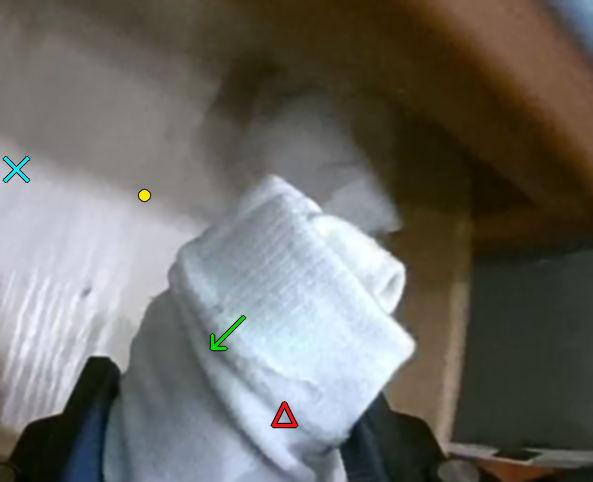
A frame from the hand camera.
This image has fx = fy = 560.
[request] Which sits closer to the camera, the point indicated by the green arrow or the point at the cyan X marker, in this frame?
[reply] the point indicated by the green arrow
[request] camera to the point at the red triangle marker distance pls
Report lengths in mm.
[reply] about 93 millimetres
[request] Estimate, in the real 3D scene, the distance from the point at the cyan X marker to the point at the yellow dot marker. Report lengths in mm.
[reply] about 72 millimetres
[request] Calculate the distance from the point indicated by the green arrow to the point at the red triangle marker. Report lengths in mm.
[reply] about 17 millimetres
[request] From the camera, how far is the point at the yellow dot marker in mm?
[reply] about 292 millimetres
